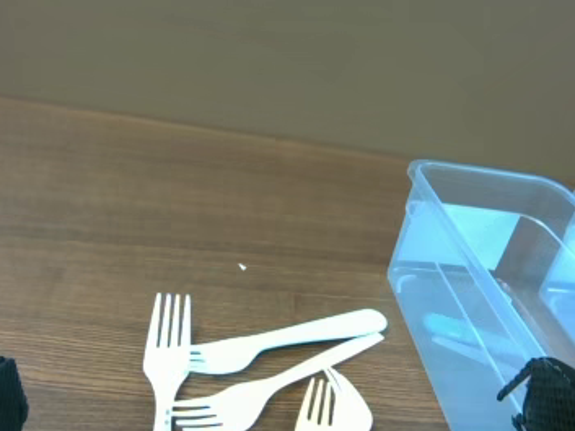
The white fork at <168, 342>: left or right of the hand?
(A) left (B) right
A
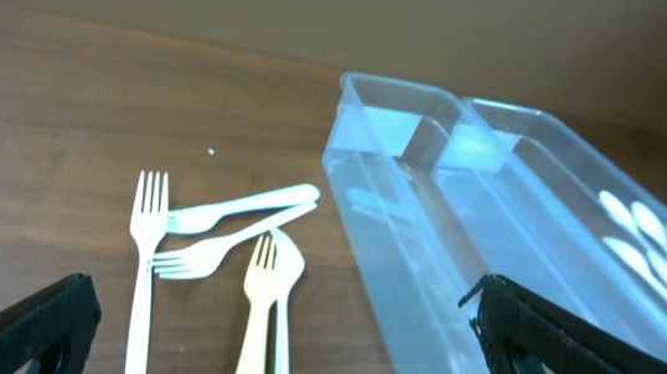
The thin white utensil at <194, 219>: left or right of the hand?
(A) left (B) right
A
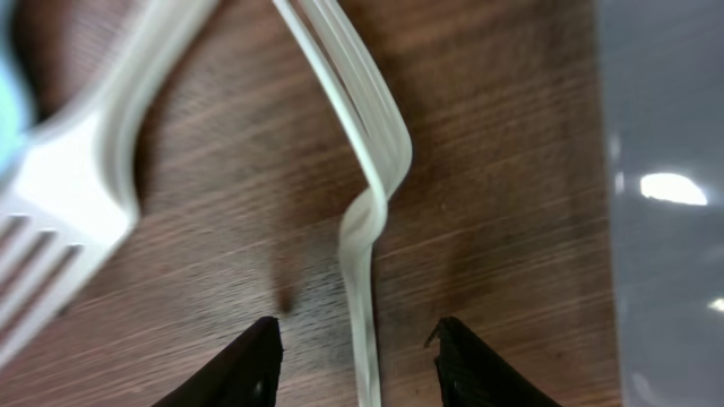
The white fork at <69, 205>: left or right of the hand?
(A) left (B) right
A
